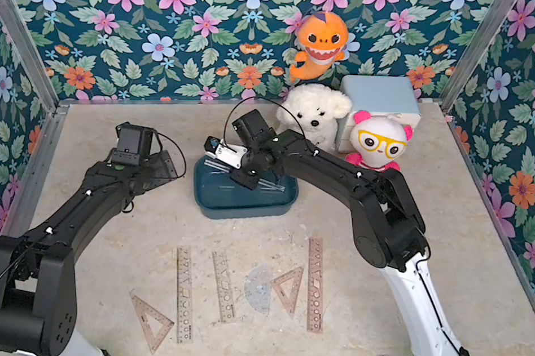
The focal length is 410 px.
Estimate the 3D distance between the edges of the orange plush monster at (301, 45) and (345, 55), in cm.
11.0
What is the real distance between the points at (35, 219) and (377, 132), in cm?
83.3
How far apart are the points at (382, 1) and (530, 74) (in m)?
0.371
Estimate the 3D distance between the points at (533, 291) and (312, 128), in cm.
60.9
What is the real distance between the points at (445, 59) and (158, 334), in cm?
102.2
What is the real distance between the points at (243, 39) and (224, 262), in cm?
57.8
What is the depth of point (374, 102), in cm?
100.2
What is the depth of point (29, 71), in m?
1.143
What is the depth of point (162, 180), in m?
0.839
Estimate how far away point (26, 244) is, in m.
0.479
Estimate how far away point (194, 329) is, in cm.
83.4
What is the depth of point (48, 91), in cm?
121.5
